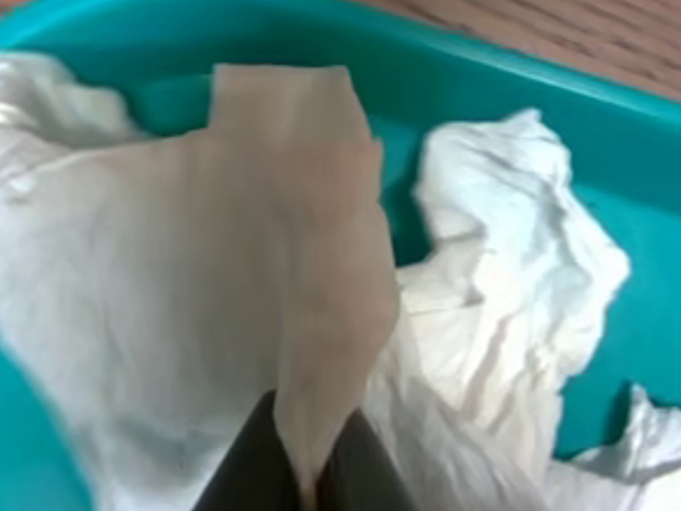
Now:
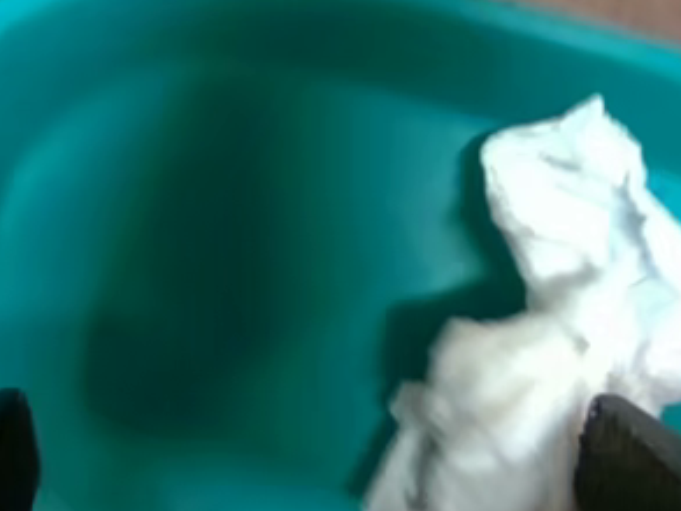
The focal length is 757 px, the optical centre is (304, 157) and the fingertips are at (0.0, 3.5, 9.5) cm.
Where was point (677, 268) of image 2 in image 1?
[591, 258]
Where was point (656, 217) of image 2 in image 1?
[575, 212]
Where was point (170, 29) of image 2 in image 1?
[168, 46]
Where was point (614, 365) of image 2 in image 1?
[530, 338]
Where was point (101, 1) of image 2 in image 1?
[107, 21]
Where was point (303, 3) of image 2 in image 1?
[283, 27]
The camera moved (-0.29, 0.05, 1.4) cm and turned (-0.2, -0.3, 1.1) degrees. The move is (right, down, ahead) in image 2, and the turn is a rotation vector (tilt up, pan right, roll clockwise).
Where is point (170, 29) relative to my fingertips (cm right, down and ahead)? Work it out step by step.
Same point in image 1: (168, 46)
Lens distortion: small
With the camera's turn undone = (168, 46) rotated by (0.2, 0.3, -1.1) degrees = (170, 46)
Disparity in y = 46 − 29 = 17 px
Pixels from centre = 46 − 157 = -111 px
Depth = (focal length × move down − pixels from centre × move ahead) / disparity = (757 × 0.05 − (-111) × 1.4) / 17 = (37.85 − (-155.4)) / 17 = 193.25 / 17 = 11.4 cm
Right of the camera = (x − centre x) × depth / focal length = (170 − 304) × 11.4 / 757 = -2.0 cm
Down from the camera = (y − centre y) × depth / focal length = (29 − 157) × 11.4 / 757 = -1.9 cm
From the fingertips = (right, down, depth) − fingertips = (-2.0, -1.9, 11.4) − (0.0, 3.5, 9.5) = (-2.0, -5.4, 1.9) cm
Would closing now pinch that exact spot? no
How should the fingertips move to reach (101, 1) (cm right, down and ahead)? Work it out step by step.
Same point in image 1: (107, 21)
Lens distortion: small
With the camera's turn undone = (107, 21) rotated by (0.2, 0.3, -1.1) degrees = (109, 22)
Disparity in y = 22 − 1 = 21 px
Pixels from centre = 22 − 157 = -135 px
Depth = (focal length × move down − pixels from centre × move ahead) / disparity = (757 × 0.05 − (-135) × 1.4) / 21 = (37.85 − (-189)) / 21 = 226.85 / 21 = 10.8 cm
Right of the camera = (x − centre x) × depth / focal length = (101 − 304) × 10.8 / 757 = -2.9 cm
Down from the camera = (y − centre y) × depth / focal length = (1 − 157) × 10.8 / 757 = -2.2 cm
From the fingertips = (right, down, depth) − fingertips = (-2.9, -2.2, 10.8) − (0.0, 3.5, 9.5) = (-2.9, -5.7, 1.3) cm
Would closing now pinch that exact spot? no
